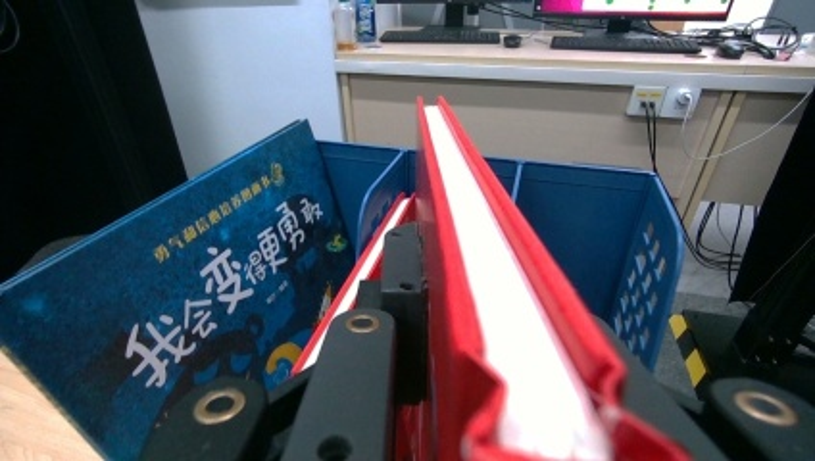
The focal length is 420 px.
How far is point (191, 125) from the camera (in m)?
1.682
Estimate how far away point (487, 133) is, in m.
1.389
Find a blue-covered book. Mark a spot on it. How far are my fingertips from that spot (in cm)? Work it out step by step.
Where the fingertips would meet: at (439, 262), depth ≈ 11.2 cm
Blue-covered book: at (179, 302), depth ≈ 21.3 cm
Forward = object depth − fingertip depth = 21.3 − 11.2 = 10.1 cm
Right of the fingertips ≈ -12.5 cm
Down from the fingertips ≈ 2.8 cm
Straight-line distance = √(forward² + right² + down²) = √(10.1² + (-12.5)² + 2.8²) = 16.3 cm
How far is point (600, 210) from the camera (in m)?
0.281
